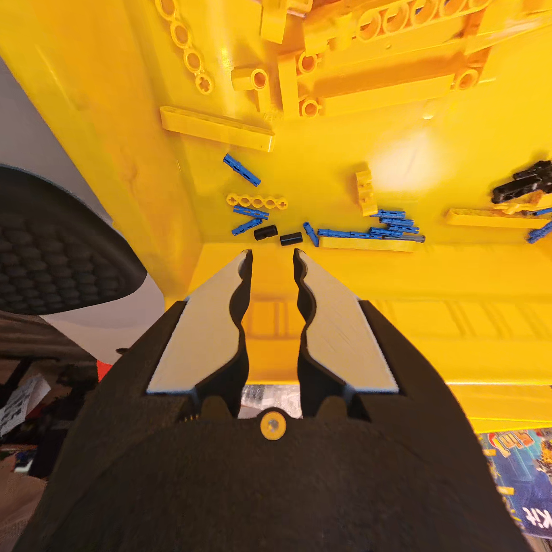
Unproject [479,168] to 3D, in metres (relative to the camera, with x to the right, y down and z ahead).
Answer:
(0.118, -0.063, 0.134)

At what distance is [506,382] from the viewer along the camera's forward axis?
0.132 meters

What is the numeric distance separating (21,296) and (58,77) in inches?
9.22

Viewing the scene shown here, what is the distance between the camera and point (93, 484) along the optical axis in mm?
46

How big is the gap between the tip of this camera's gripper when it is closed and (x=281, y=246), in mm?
29

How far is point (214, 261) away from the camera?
16.7 cm

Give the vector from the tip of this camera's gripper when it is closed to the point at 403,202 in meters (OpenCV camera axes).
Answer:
(0.084, -0.034, 0.001)

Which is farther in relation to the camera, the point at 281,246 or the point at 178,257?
the point at 281,246

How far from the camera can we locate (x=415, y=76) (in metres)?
0.101

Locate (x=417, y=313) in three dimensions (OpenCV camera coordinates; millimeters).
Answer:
(93, 25, 152)

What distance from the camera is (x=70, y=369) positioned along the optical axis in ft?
8.831

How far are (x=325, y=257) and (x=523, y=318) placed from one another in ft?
0.434

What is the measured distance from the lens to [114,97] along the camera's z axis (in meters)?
0.085

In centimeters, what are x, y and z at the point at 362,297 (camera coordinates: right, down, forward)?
(5.9, 1.5, 15.9)

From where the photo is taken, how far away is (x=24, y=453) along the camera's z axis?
262.0 centimetres

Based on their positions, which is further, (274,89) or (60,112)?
(274,89)

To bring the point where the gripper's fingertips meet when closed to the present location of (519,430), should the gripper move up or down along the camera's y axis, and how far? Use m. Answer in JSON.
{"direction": "down", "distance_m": 0.256}

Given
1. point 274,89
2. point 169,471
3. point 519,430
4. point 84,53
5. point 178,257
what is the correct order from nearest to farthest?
1. point 169,471
2. point 84,53
3. point 274,89
4. point 178,257
5. point 519,430

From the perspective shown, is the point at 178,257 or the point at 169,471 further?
the point at 178,257

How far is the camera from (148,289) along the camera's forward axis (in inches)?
9.37

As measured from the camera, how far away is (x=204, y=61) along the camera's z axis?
9.9 cm

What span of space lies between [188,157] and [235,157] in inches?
1.04

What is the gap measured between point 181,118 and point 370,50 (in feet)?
0.280

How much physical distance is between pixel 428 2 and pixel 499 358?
172 millimetres

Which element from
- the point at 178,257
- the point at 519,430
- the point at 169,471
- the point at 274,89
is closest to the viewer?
the point at 169,471

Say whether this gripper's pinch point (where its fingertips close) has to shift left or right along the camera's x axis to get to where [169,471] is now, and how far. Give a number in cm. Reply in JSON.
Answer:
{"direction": "left", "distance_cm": 2.1}

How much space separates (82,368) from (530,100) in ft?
12.219
